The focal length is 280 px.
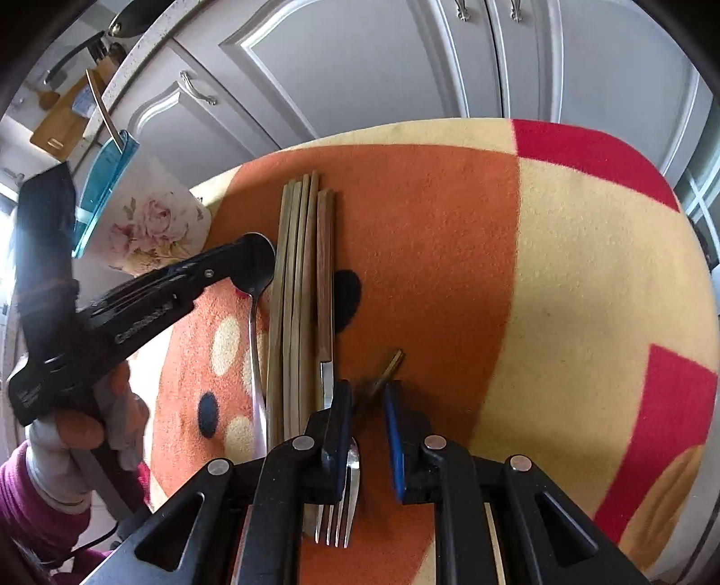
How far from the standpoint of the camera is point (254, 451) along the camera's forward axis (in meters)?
0.148

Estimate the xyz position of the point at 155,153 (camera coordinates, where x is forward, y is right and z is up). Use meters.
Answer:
(0.462, -0.530, 0.426)

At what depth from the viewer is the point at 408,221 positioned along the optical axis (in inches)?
5.79

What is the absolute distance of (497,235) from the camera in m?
0.125

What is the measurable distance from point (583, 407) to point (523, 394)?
0.032m

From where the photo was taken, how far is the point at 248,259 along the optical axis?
17.3cm

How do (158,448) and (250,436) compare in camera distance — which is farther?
(158,448)

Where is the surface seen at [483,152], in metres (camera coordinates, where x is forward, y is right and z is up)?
(0.139, 0.076, 0.105)

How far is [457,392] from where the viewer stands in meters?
0.116

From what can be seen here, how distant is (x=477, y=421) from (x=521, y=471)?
0.160ft

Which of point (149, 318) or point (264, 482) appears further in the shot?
point (149, 318)

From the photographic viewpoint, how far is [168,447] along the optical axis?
7.23 inches

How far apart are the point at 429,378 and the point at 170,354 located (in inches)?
8.75

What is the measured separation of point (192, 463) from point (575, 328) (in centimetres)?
26.5

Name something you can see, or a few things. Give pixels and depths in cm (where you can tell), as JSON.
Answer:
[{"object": "spoon", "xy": [258, 288], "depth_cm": 17.5}, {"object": "fork", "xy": [344, 500]}, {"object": "blanket-covered bench", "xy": [563, 279], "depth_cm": 10.7}, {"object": "wood-handled knife", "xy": [325, 288], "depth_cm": 15.1}]

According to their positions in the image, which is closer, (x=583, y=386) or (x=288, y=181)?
(x=583, y=386)

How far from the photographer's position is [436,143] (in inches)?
6.06

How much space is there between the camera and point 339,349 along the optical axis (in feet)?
0.471
